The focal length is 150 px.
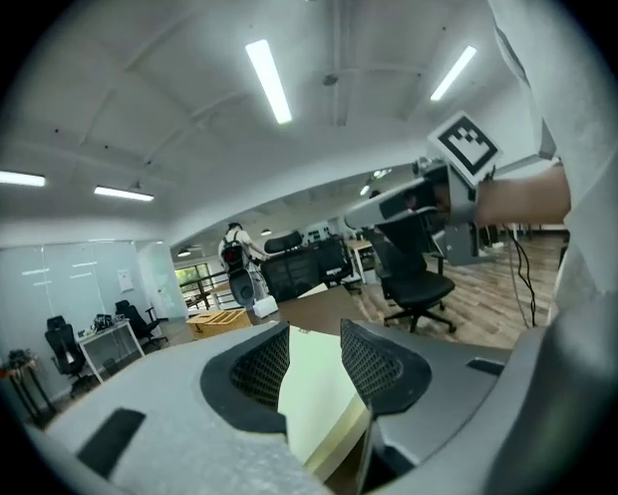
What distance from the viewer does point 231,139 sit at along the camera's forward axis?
2671 mm

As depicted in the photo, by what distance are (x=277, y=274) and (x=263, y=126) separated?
316.6 cm

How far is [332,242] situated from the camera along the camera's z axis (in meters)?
2.807

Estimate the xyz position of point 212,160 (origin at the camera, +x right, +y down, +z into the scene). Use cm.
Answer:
(-238.3, -215.0, 305.7)

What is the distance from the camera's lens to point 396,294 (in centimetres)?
108.4

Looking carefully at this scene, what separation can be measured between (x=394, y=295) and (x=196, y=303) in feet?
19.013

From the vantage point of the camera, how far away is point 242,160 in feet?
9.863

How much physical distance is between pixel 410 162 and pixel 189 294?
7.411m

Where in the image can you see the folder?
[323,391]

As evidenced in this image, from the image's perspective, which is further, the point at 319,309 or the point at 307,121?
the point at 307,121

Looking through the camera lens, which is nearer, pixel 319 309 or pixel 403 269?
pixel 319 309

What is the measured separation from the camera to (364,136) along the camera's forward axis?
270.3 centimetres

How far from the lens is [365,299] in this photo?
2055 millimetres

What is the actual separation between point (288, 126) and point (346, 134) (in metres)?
1.265

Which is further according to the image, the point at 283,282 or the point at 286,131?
the point at 286,131

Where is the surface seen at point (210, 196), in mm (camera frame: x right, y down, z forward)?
(-2357, -1229, 3155)

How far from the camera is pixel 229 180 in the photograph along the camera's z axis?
10.084ft

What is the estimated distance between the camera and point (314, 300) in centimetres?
73.2
